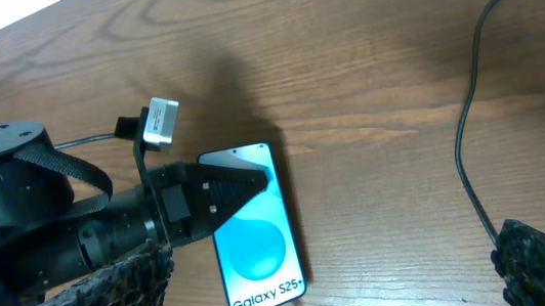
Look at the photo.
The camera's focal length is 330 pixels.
Reaching the phone at (264, 281) means the fingers travel 5.3 centimeters left, 19.0 centimeters down and 16.6 centimeters forward.
